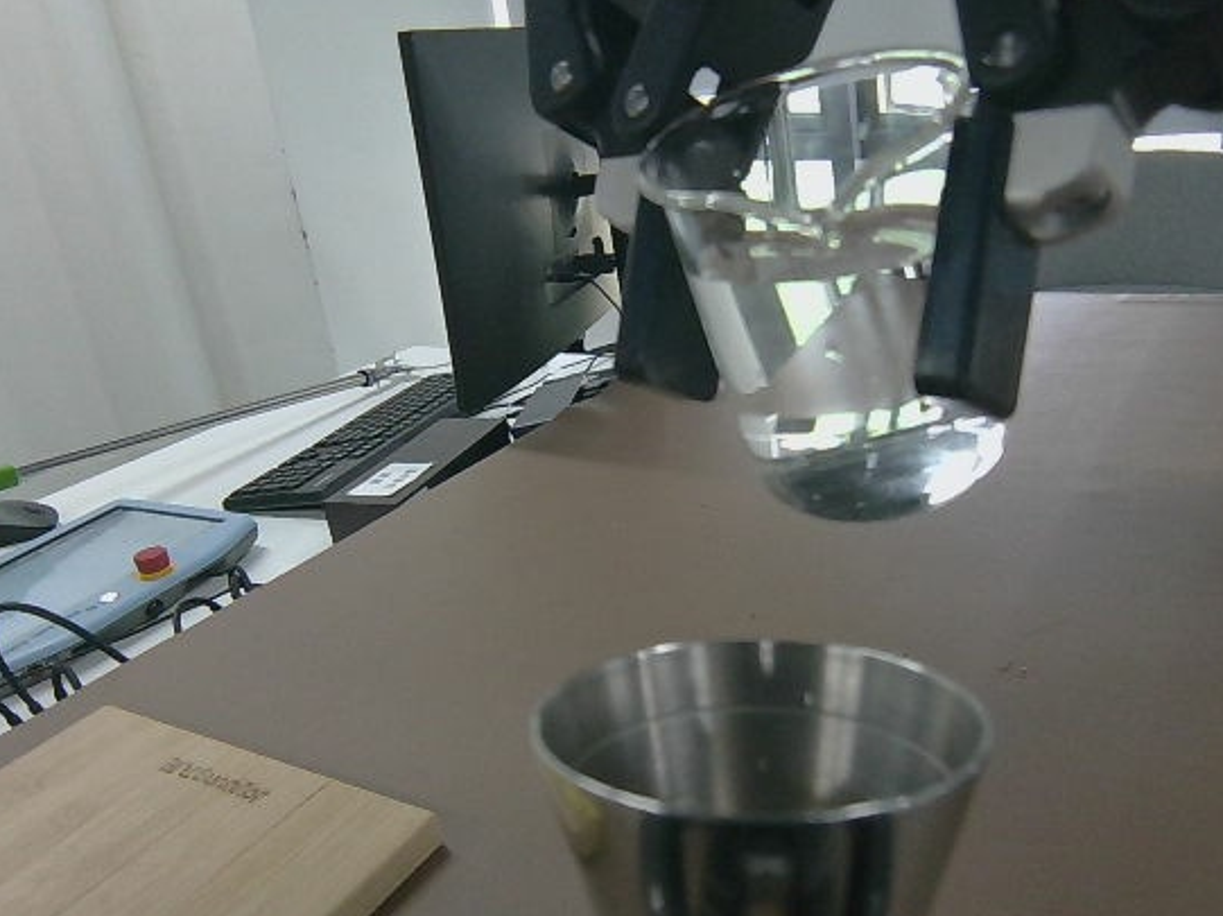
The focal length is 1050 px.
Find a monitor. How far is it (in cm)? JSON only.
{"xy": [521, 236], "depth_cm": 102.1}
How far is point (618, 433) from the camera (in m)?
0.941
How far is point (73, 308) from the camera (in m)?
2.546
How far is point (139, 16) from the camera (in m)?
2.206
